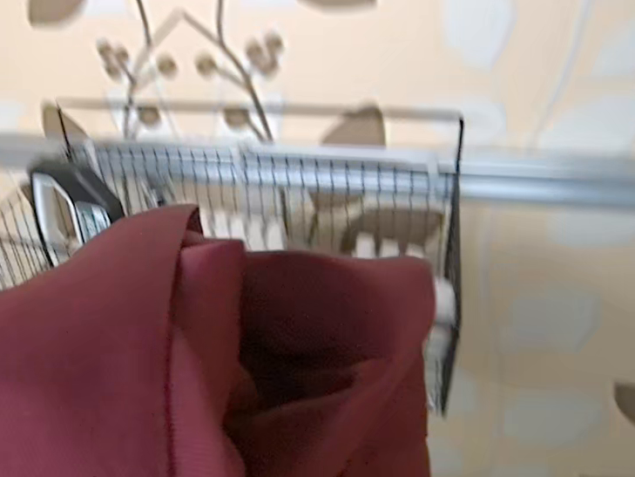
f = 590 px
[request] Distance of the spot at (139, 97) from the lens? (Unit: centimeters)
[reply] About 53.8 cm from the camera.
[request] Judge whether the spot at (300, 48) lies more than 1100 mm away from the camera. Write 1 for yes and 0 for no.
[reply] 0
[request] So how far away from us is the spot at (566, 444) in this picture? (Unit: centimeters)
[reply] Looks like 63.6 cm.
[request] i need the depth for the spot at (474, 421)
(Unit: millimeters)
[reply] 646 mm.
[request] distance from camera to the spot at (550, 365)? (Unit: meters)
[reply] Roughly 0.598 m from the viewpoint.
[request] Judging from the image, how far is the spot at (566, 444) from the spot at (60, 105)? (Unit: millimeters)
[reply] About 574 mm apart.
